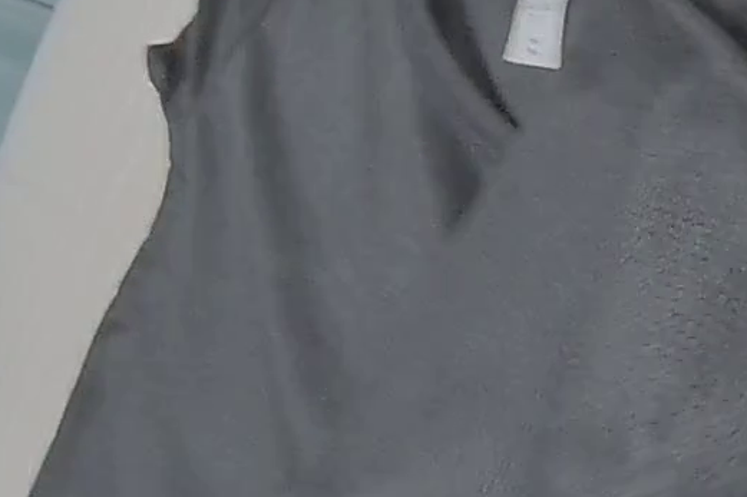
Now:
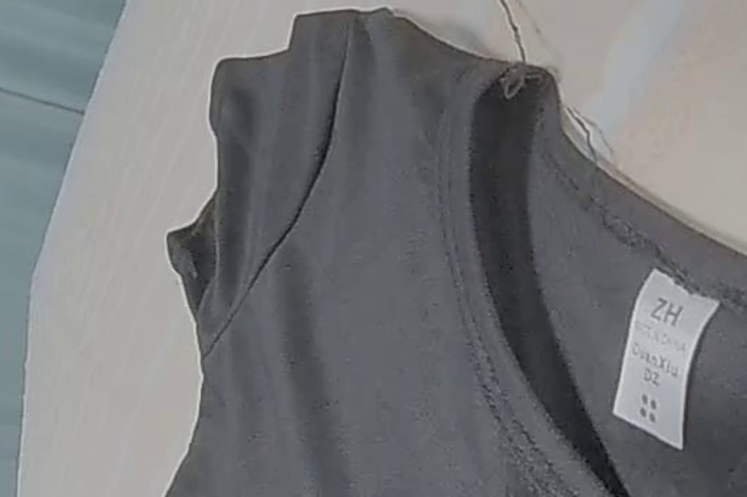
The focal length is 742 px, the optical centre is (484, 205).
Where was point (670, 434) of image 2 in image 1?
[548, 59]
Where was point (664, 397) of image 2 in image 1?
[545, 33]
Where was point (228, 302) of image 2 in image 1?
[197, 94]
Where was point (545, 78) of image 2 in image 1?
out of view
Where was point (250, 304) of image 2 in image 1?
[217, 88]
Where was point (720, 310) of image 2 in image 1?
out of view
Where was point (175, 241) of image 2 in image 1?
[152, 54]
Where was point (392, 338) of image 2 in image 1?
[341, 69]
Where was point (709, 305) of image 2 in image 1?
out of view
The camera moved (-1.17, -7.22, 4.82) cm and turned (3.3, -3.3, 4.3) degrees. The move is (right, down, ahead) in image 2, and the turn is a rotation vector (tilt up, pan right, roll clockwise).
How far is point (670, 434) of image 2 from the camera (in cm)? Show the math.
Match in image 1: (548, 59)
Lens distortion: too large to triangulate
Estimated depth ≈ 13.9 cm
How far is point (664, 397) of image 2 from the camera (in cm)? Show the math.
Match in image 1: (545, 33)
Lens distortion: small
Without the rotation = (545, 33) rotated by (-3.3, 3.3, -4.3) degrees = (576, 71)
Parallax in y = 71 - 397 = -326 px
Pixels from centre = 71 - 205 = -134 px
Depth = (focal length × move down - pixels from centre × move ahead) / parallax = (742 × (-7.22) - (-134) × 4.82) / (-326) = (-5357.24 - (-645.88)) / (-326) = -4711.36 / (-326) = 14.5 cm
